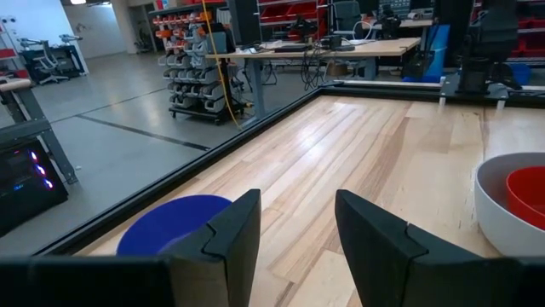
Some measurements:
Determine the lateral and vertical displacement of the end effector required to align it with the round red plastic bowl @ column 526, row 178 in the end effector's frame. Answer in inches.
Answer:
The sideways and vertical offset from the gripper's axis to the round red plastic bowl @ column 526, row 178 is 10.4 in to the right and 2.7 in down.
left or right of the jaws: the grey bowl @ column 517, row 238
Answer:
The side of the gripper that the grey bowl @ column 517, row 238 is on is the right.
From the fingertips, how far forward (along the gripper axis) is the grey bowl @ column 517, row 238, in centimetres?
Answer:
Moving straight along its axis, the tool tip reaches the level of the grey bowl @ column 517, row 238 after 9.7 cm.
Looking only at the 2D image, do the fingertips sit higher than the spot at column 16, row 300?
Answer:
Yes.
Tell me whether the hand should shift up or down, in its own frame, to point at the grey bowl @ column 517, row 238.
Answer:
For pointing at the grey bowl @ column 517, row 238, the required vertical shift in gripper coordinates is down.
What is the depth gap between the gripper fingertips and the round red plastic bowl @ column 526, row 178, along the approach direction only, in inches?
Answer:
The forward distance from the fingertips along the approach axis to the round red plastic bowl @ column 526, row 178 is 6.9 in.
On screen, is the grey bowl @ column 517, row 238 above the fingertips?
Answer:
No.
